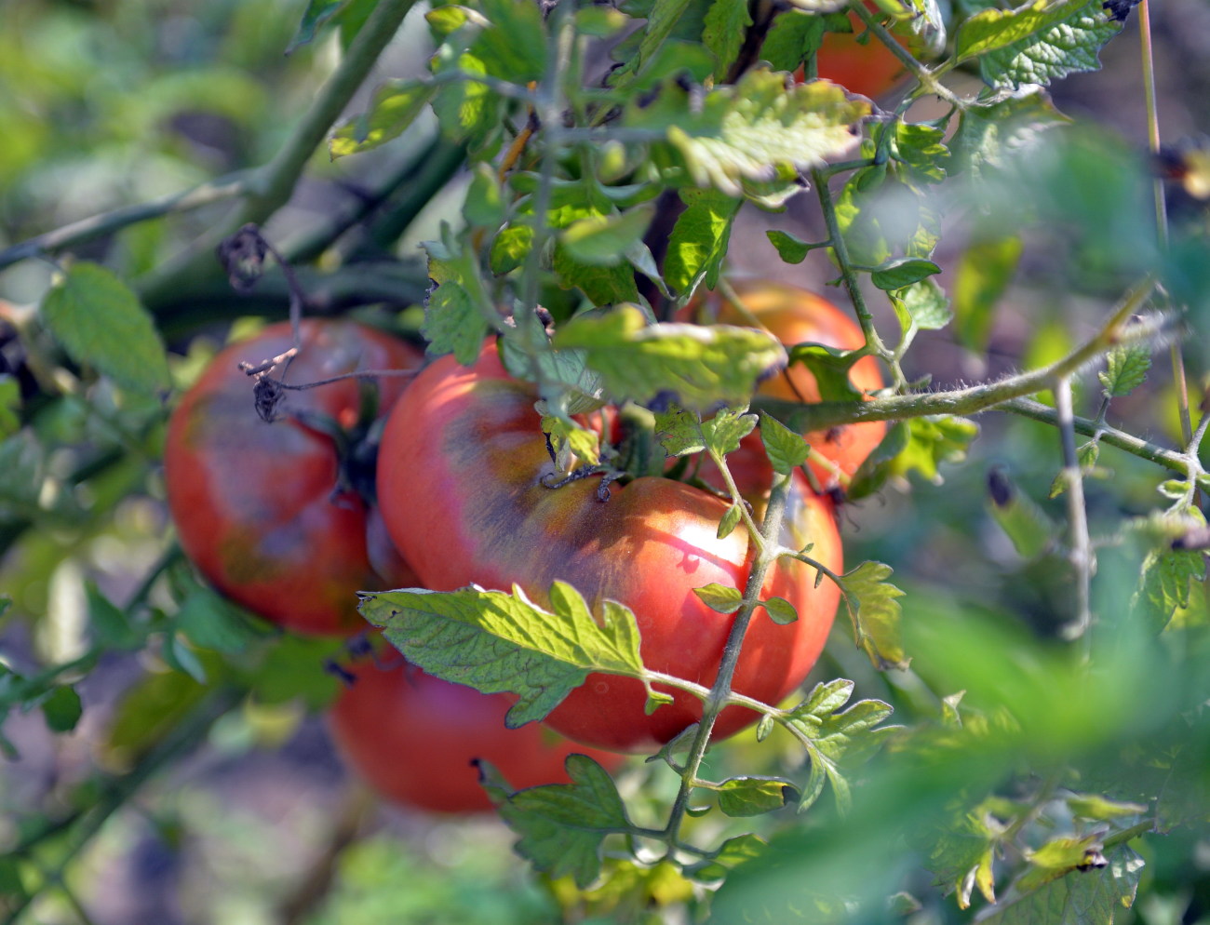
[request] More than 0.06 m wide: is that true of the small leaflet at <508, 640>?
A) Yes B) No
[reply] B
[request] What distance separates the tomato at <592, 546> from the small leaflet at <508, 640>? [metres]
[reply] 0.03 m
[request] Compute the real length of the tomato at <592, 546>.
A) 0.21 m B) 0.10 m
[reply] B
